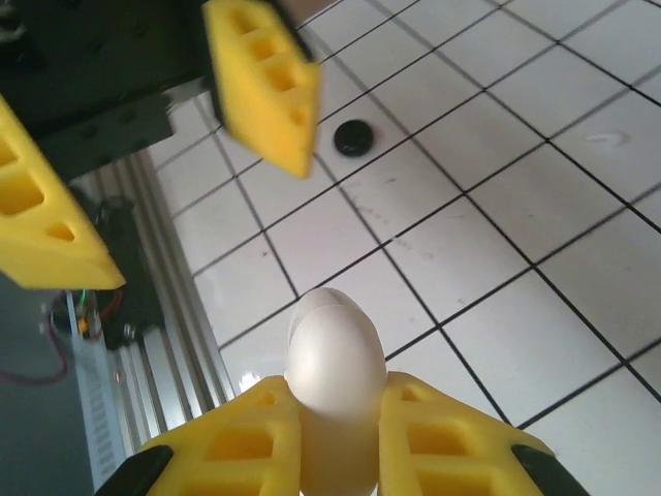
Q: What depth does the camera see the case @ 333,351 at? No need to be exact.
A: Around 8 cm.
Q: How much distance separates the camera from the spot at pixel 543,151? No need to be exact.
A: 41 cm.
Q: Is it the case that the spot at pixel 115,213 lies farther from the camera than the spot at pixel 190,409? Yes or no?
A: Yes.
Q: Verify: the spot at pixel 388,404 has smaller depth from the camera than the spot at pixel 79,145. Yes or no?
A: Yes.
